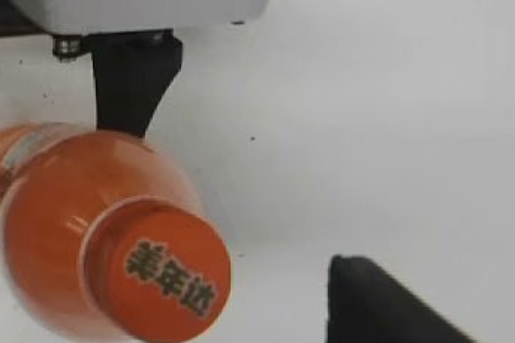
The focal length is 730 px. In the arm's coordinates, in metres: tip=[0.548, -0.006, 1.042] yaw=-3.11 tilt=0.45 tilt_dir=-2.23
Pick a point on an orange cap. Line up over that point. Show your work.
Orange cap: pixel (169, 273)
Where the gripper would land: (91, 270)
Error right in the image ≈ 0.015 m
Error up in the image ≈ 0.000 m
Image right, in the arm's axes = (cos(yaw), sin(yaw)) = (cos(-3.11), sin(-3.11)) = (-1.000, -0.032)
Image up, in the arm's axes = (-sin(yaw), cos(yaw)) = (0.032, -1.000)
Move = error right × image right + error up × image up = 0.015 × (-1.000, -0.032) + 0.000 × (0.032, -1.000) = (-0.015, 0.000) m
Target = tip + move = (0.548, -0.006) + (-0.015, 0.000) = (0.533, -0.006) m
Length of the move = √((-0.015)² + 0.000²) = 0.015 m
Already lined up (within 0.02 m)? 0.015 < 0.02, so yes
